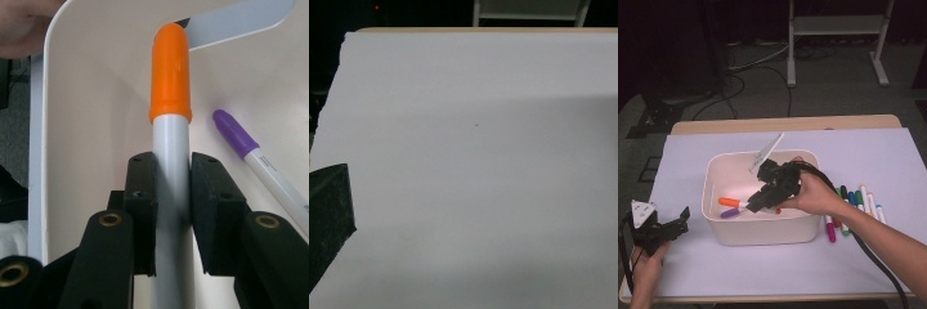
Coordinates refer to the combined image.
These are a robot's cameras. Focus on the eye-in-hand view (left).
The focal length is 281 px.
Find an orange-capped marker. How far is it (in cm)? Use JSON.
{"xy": [170, 78], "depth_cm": 12.9}
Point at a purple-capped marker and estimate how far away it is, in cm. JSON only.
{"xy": [277, 187], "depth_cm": 20.4}
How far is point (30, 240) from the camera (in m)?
0.25
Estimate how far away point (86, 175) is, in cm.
13.0
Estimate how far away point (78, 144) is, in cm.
12.8
